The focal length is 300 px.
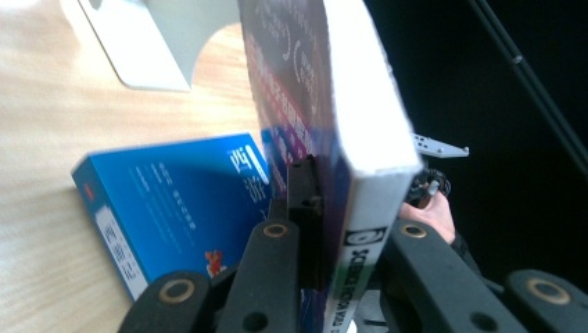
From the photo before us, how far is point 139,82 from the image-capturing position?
1.012ft

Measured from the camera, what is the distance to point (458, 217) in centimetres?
114.7

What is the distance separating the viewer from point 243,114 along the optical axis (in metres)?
0.43

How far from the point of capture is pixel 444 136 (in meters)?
1.13

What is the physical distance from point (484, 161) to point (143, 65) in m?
1.13

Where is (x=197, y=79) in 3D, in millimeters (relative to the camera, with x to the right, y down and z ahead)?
(-125, -112, 387)

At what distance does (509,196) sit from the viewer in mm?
1052

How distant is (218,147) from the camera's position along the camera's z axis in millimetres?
286

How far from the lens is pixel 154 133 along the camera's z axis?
0.29 metres

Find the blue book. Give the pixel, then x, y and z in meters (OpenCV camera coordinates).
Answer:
(172, 201), at (-0.089, 0.026, 0.219)

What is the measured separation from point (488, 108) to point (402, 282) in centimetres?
119.4

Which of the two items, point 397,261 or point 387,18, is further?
point 387,18

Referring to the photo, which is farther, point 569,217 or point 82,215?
point 569,217

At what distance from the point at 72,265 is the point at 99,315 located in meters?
0.04

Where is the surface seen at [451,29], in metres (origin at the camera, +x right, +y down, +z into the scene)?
(0.551, -0.481, 1.049)

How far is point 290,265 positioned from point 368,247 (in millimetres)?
16

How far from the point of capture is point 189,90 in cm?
36.4
